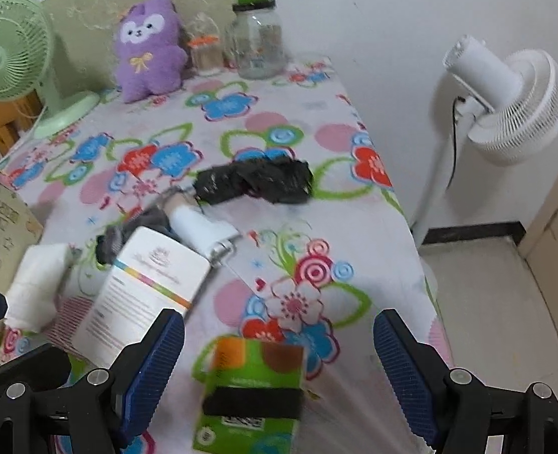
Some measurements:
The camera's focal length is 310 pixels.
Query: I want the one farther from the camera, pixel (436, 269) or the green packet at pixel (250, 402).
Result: Pixel (436, 269) is farther.
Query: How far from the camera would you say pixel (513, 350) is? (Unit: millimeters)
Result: Roughly 774 mm from the viewpoint.
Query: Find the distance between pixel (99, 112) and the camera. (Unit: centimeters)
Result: Estimated at 50.2 cm.
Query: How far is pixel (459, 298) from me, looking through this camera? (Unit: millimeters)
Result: Its depth is about 946 mm.
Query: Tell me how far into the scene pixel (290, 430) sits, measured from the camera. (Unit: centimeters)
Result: Around 13.3 cm.
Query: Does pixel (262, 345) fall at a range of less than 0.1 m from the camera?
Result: nope
